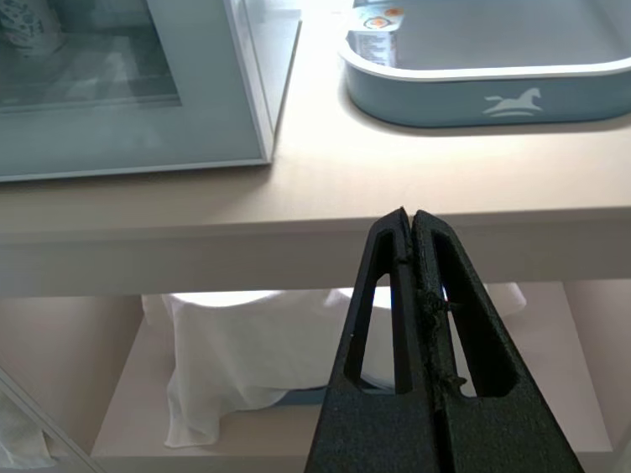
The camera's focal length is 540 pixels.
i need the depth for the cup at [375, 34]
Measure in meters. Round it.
approximately 0.61m
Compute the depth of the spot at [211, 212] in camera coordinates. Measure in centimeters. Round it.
approximately 51cm
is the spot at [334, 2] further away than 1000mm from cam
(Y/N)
N
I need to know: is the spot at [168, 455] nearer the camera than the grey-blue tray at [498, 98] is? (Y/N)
N
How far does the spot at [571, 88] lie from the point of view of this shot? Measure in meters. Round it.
approximately 0.52m
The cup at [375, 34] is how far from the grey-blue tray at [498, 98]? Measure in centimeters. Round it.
approximately 16cm
